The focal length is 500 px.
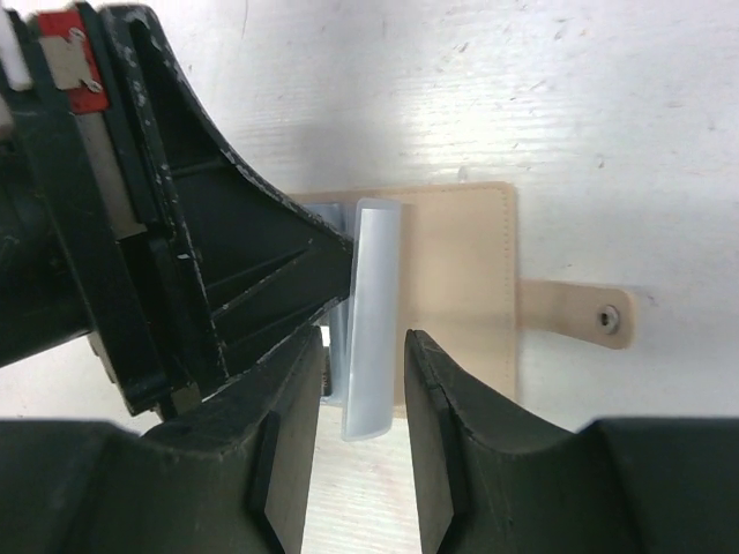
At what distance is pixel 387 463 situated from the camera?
246 mm

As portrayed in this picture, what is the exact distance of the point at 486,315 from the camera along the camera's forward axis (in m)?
0.219

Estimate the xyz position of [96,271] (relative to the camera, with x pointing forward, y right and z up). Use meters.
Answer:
(0.108, -0.059, 0.001)

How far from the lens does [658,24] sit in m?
0.181

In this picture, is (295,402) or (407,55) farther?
(407,55)

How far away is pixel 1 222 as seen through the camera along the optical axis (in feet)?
0.346

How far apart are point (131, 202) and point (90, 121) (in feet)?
0.064

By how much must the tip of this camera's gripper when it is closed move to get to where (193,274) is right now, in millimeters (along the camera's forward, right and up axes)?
(-22, -42, 19)

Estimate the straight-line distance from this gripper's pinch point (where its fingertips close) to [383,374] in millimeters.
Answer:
58

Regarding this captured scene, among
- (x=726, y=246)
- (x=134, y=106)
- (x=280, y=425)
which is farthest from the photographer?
(x=726, y=246)

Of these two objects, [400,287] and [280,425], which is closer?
[280,425]

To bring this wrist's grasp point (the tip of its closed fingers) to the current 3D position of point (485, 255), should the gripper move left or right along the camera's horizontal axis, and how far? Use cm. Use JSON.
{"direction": "right", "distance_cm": 5.2}

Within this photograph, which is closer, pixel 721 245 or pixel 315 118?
pixel 721 245

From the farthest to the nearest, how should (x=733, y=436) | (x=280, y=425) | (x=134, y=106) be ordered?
(x=134, y=106) > (x=280, y=425) > (x=733, y=436)

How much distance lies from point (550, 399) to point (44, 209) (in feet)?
0.642

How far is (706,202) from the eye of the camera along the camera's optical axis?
185mm

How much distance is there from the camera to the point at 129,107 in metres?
0.110

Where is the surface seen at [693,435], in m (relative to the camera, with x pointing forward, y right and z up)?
(0.033, 0.022, -0.011)

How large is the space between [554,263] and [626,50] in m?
0.085

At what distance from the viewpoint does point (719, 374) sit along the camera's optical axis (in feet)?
0.633

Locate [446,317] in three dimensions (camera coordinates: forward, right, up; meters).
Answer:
(0.225, 0.034, -0.018)

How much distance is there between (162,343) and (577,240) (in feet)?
0.521

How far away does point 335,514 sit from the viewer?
0.261 m

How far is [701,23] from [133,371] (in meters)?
0.216

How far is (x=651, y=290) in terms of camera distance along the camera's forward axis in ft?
0.643

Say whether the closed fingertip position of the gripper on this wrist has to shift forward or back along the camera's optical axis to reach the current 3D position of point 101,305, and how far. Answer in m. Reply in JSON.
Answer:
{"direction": "back", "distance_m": 0.039}
